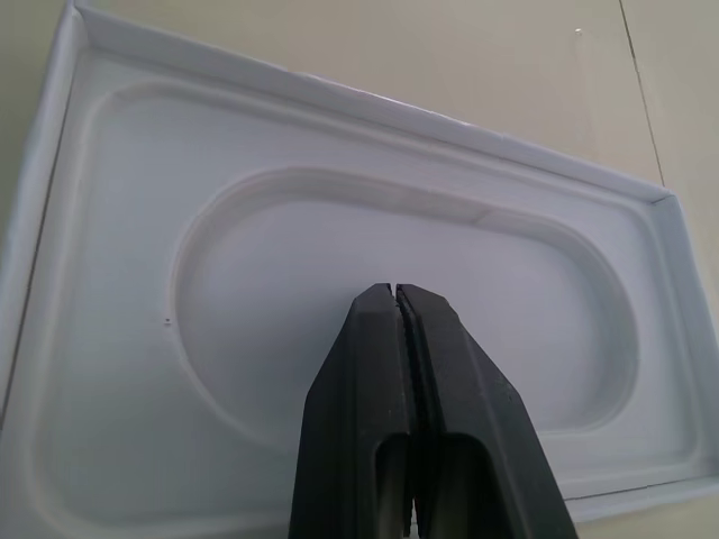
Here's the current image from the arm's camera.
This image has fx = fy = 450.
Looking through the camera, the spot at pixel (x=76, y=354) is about 8 centimeters away.
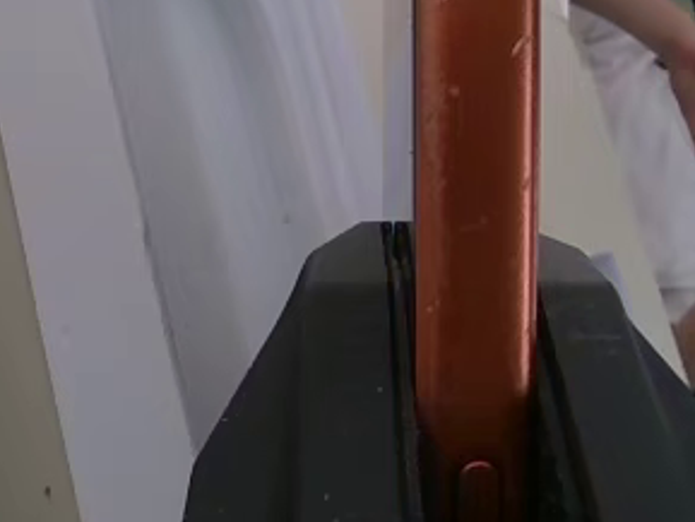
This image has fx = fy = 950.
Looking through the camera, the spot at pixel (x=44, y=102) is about 14 centimeters away.
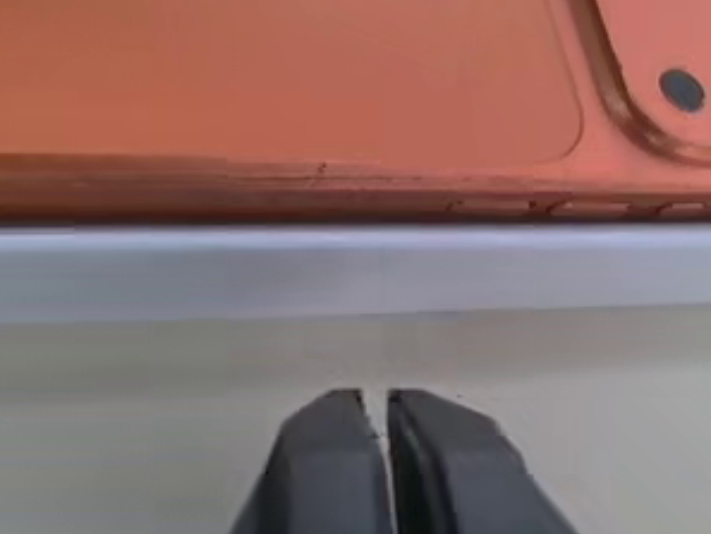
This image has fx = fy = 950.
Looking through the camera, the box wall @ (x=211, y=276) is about 11 centimeters away.
